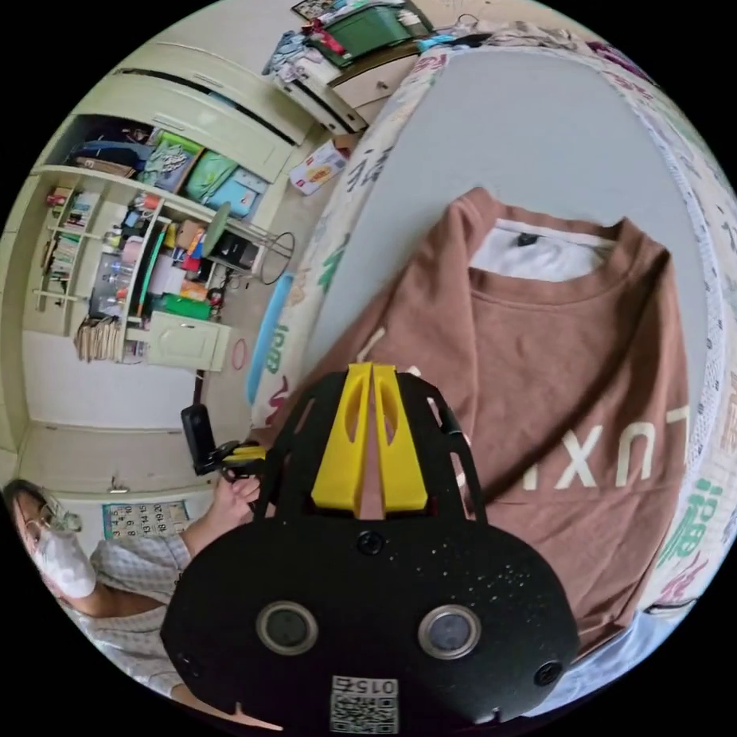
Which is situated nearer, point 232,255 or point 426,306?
point 426,306

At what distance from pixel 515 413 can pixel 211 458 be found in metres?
0.364

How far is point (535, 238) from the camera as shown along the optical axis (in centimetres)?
15.3

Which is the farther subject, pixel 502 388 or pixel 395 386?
pixel 502 388

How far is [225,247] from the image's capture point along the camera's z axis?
124.0 cm

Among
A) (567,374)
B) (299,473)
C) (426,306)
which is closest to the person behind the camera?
(299,473)

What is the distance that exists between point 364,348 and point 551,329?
177mm

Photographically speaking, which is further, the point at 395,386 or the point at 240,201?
the point at 240,201

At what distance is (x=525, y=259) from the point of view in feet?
0.518

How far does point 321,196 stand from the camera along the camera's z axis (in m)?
1.116

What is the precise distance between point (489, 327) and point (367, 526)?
0.591 feet

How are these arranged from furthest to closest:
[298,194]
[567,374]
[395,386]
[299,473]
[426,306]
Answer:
[298,194]
[426,306]
[567,374]
[395,386]
[299,473]

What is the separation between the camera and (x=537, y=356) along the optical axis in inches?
5.90

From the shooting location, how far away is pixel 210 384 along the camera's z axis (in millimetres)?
1775

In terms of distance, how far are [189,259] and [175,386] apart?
116.7 centimetres

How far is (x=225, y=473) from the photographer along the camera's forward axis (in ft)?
0.817

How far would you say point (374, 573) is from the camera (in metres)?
0.038

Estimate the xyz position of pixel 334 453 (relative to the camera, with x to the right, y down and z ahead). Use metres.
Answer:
(-0.012, 0.029, 0.072)

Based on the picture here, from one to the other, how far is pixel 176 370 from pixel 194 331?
0.672 metres

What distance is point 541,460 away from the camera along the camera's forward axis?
0.135 metres

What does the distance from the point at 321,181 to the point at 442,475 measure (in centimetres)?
160.8

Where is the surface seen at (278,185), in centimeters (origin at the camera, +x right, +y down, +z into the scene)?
(-70.4, -141.3, 132.7)

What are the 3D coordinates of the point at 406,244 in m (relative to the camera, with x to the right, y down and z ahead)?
(0.045, -0.151, 0.247)
